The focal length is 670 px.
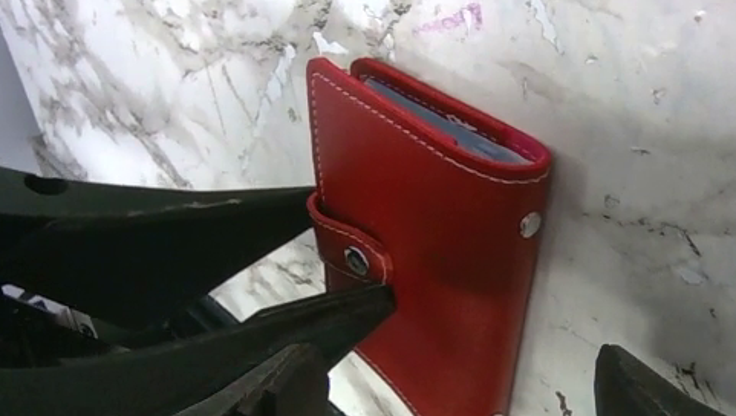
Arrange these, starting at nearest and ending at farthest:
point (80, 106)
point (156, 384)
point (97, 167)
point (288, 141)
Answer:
1. point (156, 384)
2. point (288, 141)
3. point (80, 106)
4. point (97, 167)

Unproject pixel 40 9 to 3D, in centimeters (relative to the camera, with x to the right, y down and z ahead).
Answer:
(-20.7, -12.6, 48.2)

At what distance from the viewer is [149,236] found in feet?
0.621

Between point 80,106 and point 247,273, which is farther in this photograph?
point 80,106

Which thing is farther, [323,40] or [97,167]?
[97,167]

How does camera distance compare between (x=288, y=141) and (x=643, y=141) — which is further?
(x=288, y=141)

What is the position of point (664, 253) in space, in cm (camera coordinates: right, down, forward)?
(6.3, 0.9, 13.2)

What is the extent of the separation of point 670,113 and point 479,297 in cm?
6.8

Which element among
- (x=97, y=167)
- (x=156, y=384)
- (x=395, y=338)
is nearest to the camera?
(x=156, y=384)

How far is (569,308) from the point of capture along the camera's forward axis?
16.2 centimetres

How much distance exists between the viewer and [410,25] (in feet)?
0.581

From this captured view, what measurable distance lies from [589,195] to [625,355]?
0.129ft

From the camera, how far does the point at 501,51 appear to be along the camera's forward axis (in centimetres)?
15.3

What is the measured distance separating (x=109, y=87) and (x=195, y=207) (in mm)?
259

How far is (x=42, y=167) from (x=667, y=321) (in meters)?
0.688

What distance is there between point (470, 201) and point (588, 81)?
0.124ft

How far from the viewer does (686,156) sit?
0.398 feet

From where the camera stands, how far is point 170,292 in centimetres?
21.1

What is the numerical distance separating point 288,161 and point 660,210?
0.533ft

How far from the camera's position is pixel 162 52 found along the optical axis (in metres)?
0.330

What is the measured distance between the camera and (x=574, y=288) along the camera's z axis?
6.23 inches

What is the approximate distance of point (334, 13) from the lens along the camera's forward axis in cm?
20.4

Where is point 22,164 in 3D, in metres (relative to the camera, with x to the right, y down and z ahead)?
(-0.321, -0.038, 0.693)
